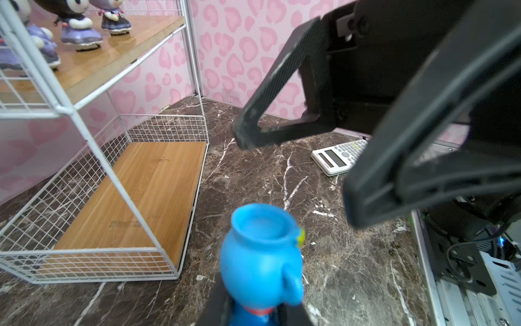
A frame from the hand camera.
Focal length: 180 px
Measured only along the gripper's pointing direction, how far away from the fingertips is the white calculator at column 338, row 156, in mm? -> 339 millimeters
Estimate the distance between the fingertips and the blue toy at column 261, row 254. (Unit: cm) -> 4.6 centimeters
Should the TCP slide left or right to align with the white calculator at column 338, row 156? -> Right
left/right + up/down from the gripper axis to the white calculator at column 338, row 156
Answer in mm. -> 204 millimeters right and 102 millimeters down
